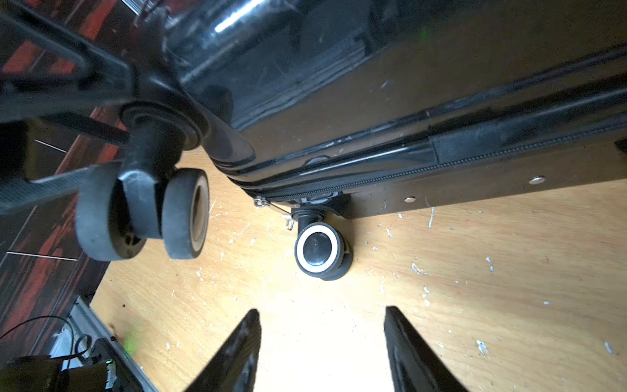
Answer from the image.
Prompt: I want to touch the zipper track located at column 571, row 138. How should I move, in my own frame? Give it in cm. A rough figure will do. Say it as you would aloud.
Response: thirteen centimetres to the right / six centimetres up / five centimetres forward

